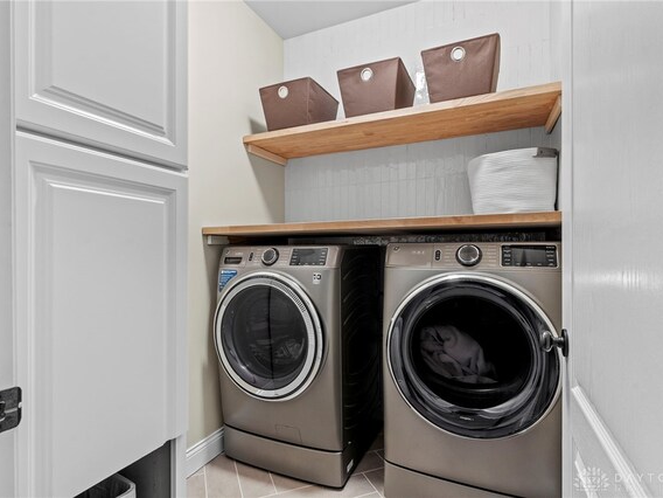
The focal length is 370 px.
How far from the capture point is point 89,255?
73cm

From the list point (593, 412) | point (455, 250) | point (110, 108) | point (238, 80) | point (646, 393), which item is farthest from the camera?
point (238, 80)

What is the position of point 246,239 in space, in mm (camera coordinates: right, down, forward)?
(-482, -56, 2131)

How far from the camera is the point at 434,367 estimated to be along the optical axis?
1.55 m

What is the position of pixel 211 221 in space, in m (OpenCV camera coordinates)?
(-0.62, -0.14, 1.94)

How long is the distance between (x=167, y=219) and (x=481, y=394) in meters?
1.30

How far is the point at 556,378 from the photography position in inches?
50.5

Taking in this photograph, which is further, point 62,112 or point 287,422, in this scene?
point 287,422

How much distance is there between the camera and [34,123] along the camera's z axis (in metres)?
0.64

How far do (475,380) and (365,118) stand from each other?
4.32 feet

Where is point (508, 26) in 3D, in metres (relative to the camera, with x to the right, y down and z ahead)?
(0.97, -1.22, 2.06)

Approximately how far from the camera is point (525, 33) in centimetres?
203

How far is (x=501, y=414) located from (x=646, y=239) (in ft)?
3.92

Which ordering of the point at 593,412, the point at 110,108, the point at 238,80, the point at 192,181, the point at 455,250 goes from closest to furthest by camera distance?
the point at 593,412 → the point at 110,108 → the point at 455,250 → the point at 192,181 → the point at 238,80

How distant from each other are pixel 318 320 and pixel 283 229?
0.47 metres

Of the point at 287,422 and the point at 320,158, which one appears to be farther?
the point at 320,158

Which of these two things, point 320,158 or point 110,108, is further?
point 320,158

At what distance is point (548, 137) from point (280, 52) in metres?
1.80

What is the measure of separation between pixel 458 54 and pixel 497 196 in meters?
0.68

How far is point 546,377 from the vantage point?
1296 mm

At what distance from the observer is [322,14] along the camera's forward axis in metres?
2.38

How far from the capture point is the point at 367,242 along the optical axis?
2.30 meters

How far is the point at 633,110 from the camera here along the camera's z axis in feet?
1.38
